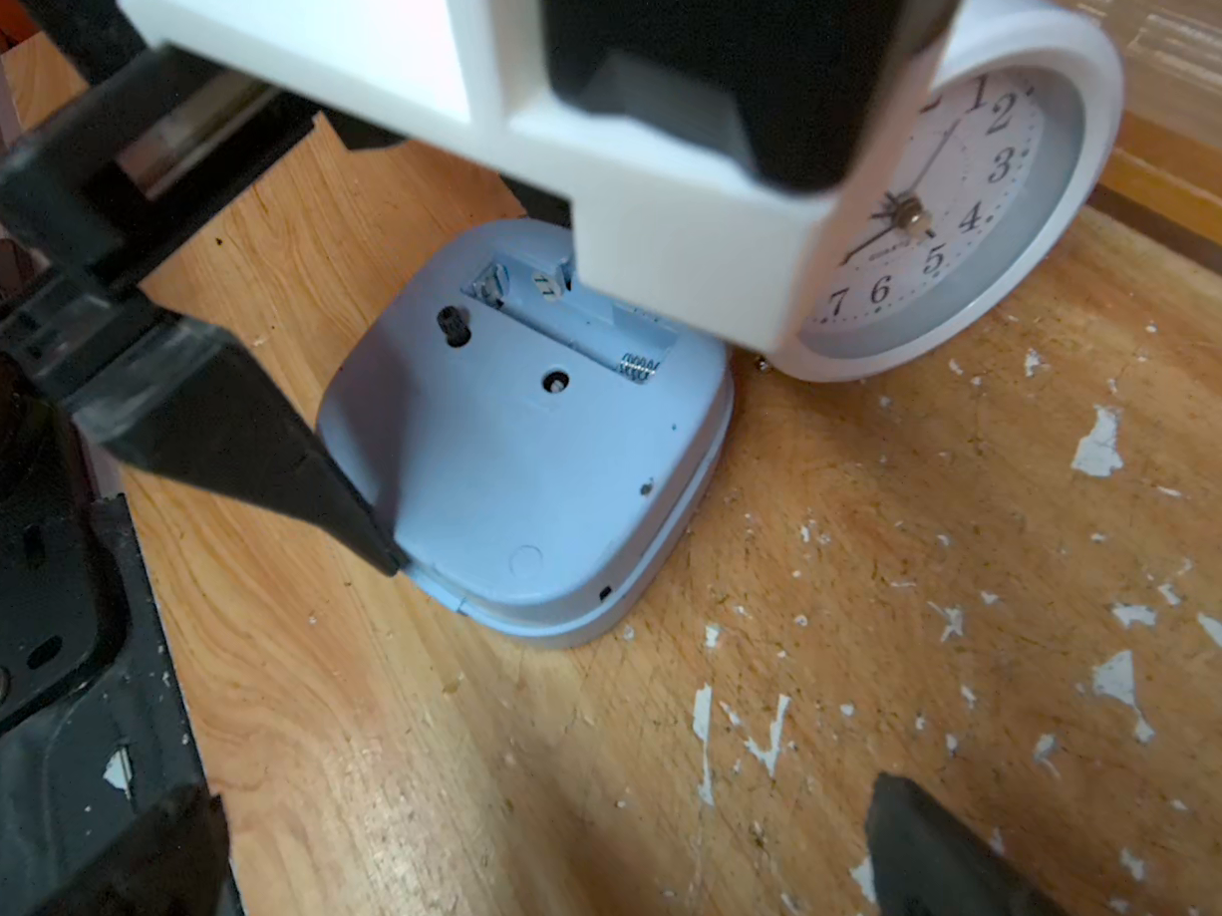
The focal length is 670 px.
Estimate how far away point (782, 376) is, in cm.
19.2
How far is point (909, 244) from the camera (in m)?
0.156
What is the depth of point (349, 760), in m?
0.169
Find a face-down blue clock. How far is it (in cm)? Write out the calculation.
Location: (535, 475)
Opposite edges: (374, 324), (677, 541)
Span in pixels = sqrt((677 - 374)^2 + (541 - 324)^2) = 373 px
True span: about 8.6 cm
Distance = focal length * true span / span in pixels = 670 * 8.6 / 373 = 15.4 cm
